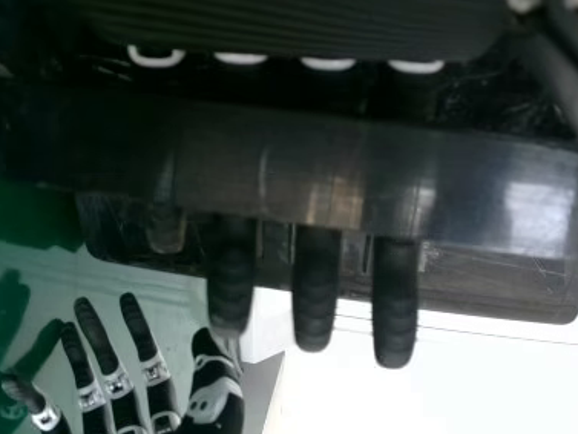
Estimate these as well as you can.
Question: How far does the camera sit from pixel column 367, row 384?
Answer: approximately 74.1 cm

Question: How far does the camera sit from pixel column 328, row 411?
Answer: approximately 78.0 cm

Question: How far does the camera sit from pixel column 91, row 379?
Answer: approximately 29.0 cm

Question: How far does the camera sit from pixel column 213, row 408?
Answer: approximately 22.9 cm

